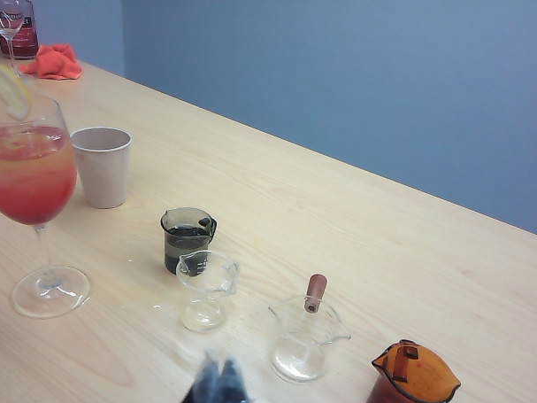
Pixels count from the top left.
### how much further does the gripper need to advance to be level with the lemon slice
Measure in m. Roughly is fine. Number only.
0.27

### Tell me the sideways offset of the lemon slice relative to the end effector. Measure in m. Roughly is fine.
0.20 left

